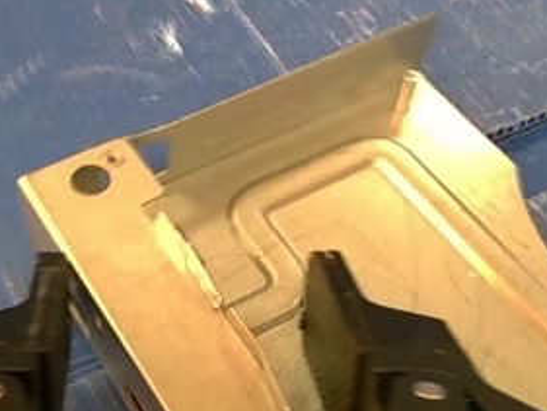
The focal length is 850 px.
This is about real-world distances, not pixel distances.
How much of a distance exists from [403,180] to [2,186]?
95mm

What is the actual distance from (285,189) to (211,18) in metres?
0.063

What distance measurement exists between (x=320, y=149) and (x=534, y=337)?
6.4cm

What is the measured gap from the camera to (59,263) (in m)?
0.152

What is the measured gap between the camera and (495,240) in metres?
0.201

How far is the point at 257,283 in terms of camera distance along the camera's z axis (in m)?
0.187

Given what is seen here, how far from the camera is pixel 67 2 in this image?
235 millimetres

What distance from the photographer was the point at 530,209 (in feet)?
0.695

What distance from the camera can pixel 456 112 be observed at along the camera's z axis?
213 mm

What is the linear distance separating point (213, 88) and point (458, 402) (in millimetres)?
125

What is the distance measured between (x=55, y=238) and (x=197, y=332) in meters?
0.033

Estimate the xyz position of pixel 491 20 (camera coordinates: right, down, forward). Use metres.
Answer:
(0.059, -0.051, 0.253)

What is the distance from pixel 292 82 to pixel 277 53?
4.5 centimetres

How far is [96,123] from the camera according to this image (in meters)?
0.210

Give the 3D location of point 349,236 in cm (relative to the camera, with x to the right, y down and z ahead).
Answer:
(1.6, 0.7, 19.8)

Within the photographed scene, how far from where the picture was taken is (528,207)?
0.696ft

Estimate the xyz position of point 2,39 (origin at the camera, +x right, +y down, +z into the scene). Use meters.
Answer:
(-0.073, -0.044, 0.222)

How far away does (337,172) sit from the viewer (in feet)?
0.684
